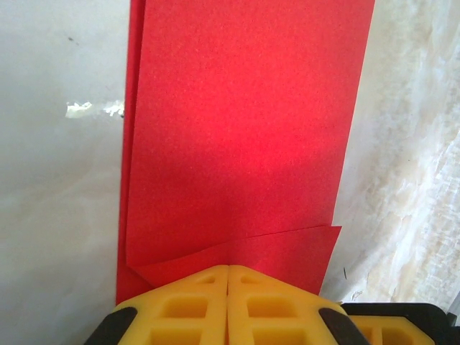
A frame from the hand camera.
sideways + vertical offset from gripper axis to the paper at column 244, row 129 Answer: 0.5 cm right, 4.7 cm up
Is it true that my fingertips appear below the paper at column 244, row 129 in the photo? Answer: yes
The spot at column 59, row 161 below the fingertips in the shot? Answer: no
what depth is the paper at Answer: 8.5 cm
